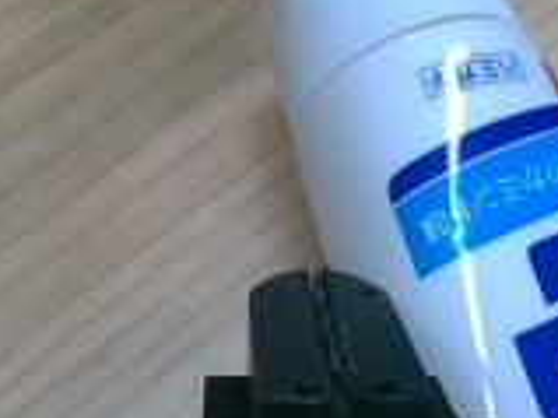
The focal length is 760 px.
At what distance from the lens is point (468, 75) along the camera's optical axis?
10.7 cm

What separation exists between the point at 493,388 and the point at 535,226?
0.022 m

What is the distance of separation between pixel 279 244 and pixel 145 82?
0.145 feet

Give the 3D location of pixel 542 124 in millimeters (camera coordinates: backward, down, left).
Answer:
(-106, -11, -35)

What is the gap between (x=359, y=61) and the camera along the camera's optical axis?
11.2 cm

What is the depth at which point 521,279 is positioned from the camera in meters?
0.099

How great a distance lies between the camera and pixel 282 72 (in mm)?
113

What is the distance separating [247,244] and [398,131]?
3.8 centimetres

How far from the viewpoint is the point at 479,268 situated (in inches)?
3.93

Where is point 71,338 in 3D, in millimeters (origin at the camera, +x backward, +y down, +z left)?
(-123, 22, 34)

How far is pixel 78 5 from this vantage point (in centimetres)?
16.2

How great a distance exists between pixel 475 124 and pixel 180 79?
0.223ft

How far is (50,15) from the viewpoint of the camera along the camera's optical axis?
16.0cm

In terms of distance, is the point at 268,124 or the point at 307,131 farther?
the point at 268,124

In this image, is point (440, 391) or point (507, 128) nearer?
point (440, 391)

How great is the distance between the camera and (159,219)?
0.136 metres

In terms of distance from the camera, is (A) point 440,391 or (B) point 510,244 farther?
(B) point 510,244

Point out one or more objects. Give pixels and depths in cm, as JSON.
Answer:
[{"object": "tube", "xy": [538, 258], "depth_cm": 9.9}]
